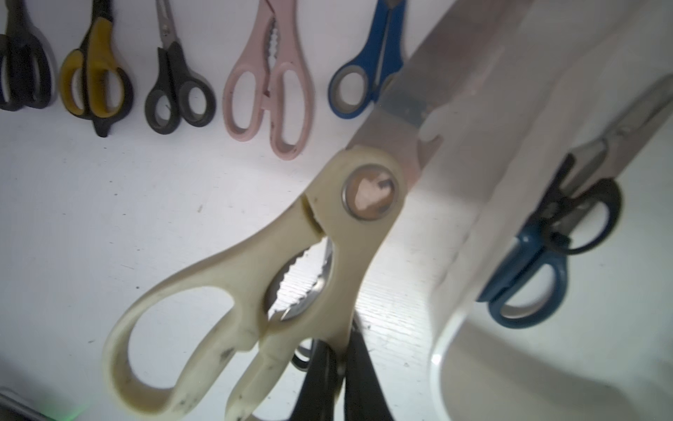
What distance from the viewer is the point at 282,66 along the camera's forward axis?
0.180 metres

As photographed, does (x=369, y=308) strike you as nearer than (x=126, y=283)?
Yes

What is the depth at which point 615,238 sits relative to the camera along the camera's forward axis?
0.155 metres

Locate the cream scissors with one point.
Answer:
(291, 247)

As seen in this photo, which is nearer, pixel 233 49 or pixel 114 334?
pixel 114 334

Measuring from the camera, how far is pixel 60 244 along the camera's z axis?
0.251 metres

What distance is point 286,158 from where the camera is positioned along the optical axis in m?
0.189

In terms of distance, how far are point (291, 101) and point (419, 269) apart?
158mm

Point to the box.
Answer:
(455, 291)

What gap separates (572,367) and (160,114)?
1.237 feet

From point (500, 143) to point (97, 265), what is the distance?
383mm

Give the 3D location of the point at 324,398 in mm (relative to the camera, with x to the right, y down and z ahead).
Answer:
(-3, 47, 63)

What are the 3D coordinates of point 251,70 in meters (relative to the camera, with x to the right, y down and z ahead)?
(-0.067, -0.103, 0.188)

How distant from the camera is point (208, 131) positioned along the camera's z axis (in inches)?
7.99

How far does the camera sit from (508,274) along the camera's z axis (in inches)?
6.38

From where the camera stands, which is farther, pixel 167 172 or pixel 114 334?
pixel 167 172

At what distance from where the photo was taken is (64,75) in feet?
0.692

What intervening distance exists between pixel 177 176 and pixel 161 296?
0.180m

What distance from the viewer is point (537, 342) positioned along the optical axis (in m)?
0.172
